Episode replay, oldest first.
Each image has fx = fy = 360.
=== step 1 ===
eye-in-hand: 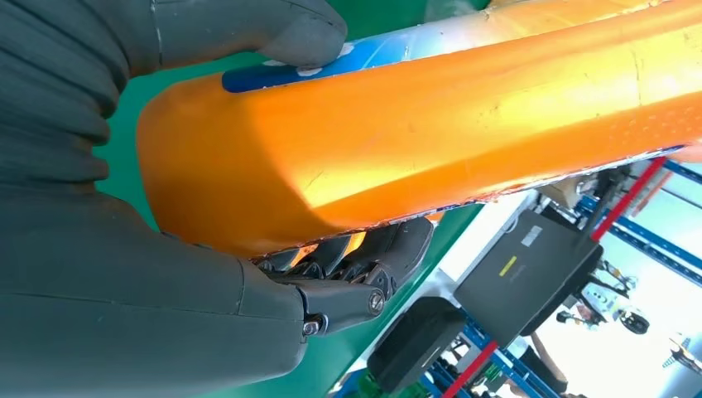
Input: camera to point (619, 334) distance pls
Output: 323 centimeters
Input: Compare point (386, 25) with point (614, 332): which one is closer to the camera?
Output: point (386, 25)
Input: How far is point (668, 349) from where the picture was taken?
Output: 317 centimeters
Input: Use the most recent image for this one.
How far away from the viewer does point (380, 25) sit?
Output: 34 centimeters
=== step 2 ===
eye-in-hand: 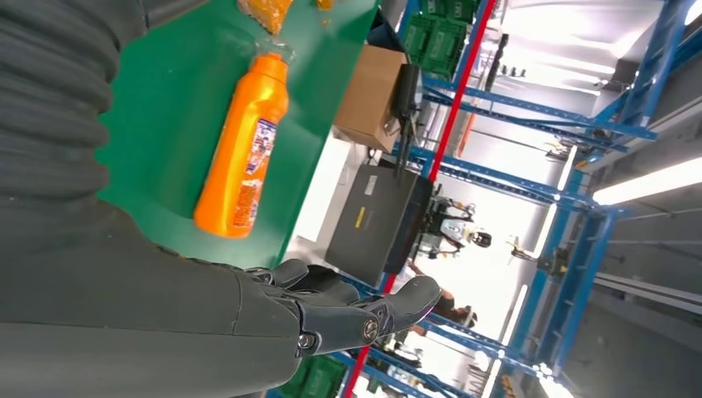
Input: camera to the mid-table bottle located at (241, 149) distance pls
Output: 48 centimeters
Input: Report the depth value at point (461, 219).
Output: 387 centimeters
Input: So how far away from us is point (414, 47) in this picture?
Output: 244 centimeters
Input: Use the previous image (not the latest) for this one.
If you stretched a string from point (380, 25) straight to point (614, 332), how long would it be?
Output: 399 centimeters
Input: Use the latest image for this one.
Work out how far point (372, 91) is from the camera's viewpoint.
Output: 83 centimeters
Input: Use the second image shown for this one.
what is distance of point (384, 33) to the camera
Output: 86 centimeters
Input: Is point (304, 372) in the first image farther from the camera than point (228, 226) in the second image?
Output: yes
